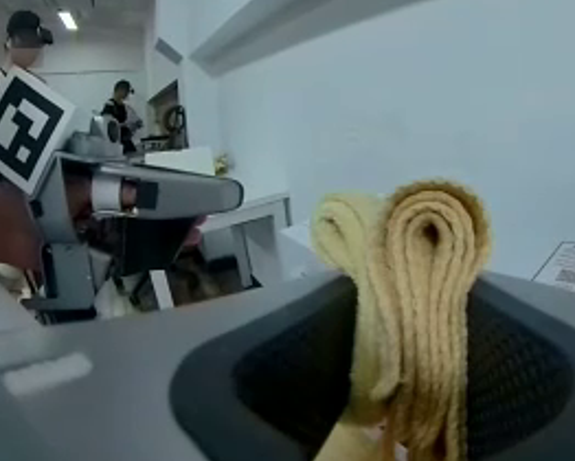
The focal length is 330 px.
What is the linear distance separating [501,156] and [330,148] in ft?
1.996

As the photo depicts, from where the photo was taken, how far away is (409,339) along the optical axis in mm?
92

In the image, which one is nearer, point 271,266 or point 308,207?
point 308,207

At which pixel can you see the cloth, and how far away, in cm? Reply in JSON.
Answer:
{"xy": [407, 306], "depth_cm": 8.7}

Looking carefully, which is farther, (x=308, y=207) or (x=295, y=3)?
(x=308, y=207)

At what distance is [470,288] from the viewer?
84 millimetres

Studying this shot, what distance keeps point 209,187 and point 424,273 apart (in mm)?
199

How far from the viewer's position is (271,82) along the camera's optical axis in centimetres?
134.1

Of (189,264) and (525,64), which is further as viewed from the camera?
(189,264)

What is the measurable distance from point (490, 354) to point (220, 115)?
2.279 meters

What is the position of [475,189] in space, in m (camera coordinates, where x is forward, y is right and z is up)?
(0.590, 0.365, 0.064)

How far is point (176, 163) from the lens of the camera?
162.8 cm

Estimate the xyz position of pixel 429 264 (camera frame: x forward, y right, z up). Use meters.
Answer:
(0.084, 0.036, -0.010)

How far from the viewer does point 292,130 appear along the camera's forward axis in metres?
1.251

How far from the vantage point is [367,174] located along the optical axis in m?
0.905

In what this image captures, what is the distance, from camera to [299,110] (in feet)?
3.828

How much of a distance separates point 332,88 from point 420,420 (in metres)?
0.974

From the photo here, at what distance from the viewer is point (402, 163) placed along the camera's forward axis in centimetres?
76.3
